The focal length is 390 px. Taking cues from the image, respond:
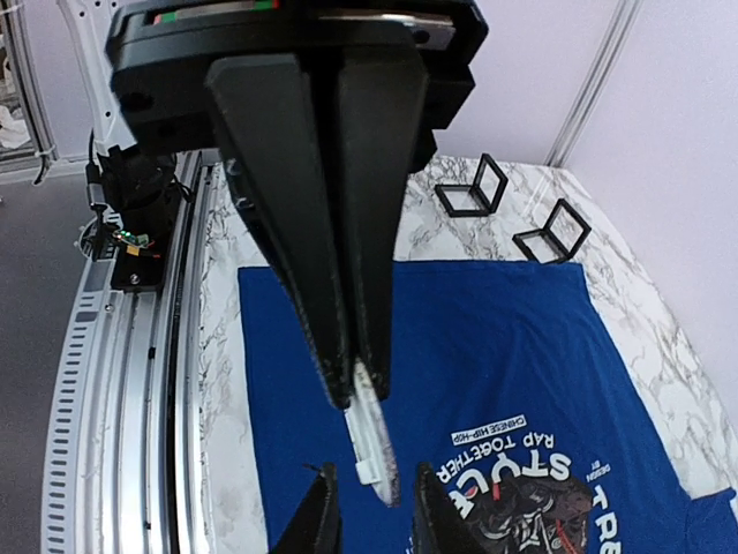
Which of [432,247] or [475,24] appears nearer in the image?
[475,24]

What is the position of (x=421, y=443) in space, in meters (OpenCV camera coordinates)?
(0.047, 0.155, 0.339)

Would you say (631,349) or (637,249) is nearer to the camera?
(631,349)

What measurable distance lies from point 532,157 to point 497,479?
69.1 cm

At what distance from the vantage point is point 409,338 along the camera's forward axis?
1.360 ft

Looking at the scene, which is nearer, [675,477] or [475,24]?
[475,24]

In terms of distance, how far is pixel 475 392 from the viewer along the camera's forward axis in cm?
38.5

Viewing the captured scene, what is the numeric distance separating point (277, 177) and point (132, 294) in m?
0.42

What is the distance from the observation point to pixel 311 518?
0.218ft

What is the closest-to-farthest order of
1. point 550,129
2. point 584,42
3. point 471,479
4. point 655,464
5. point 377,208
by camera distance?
point 377,208
point 471,479
point 655,464
point 584,42
point 550,129

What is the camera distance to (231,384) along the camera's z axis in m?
0.35

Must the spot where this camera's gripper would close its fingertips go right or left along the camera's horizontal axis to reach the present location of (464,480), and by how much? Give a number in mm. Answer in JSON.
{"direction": "right", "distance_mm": 85}

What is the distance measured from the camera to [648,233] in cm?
58.2

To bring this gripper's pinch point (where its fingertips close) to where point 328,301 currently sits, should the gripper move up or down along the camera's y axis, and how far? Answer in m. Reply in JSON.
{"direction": "up", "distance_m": 0.047}

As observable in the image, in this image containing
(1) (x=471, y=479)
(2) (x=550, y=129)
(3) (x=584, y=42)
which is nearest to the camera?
(1) (x=471, y=479)

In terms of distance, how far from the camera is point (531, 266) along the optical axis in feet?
1.71

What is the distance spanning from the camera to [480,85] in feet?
2.08

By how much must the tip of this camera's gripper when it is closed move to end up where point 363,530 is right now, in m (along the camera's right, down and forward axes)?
(-0.007, 0.158, 0.185)

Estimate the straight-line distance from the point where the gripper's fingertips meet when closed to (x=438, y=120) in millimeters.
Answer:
112

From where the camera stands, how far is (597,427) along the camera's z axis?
14.83 inches

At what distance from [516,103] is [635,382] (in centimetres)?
53.9

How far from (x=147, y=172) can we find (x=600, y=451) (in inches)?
22.99

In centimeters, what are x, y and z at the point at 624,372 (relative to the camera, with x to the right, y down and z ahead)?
(33.4, 12.7, 43.3)

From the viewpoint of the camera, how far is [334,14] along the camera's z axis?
7.7 centimetres

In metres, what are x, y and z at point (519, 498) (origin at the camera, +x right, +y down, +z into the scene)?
(0.142, 0.212, 0.316)

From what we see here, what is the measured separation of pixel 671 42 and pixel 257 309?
0.78m

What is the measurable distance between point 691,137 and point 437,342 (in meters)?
0.55
